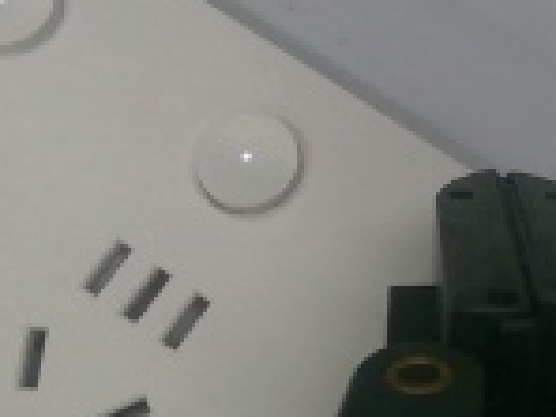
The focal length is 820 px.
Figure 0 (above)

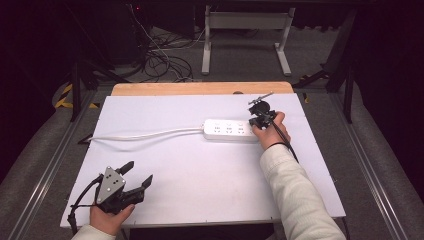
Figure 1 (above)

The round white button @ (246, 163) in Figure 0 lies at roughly 11.1 cm from the camera.
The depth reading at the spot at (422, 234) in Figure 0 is 10.7 cm.
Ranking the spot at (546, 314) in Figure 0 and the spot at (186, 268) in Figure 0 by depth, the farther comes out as the spot at (186, 268) in Figure 0.
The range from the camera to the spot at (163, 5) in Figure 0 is 12.0 cm.
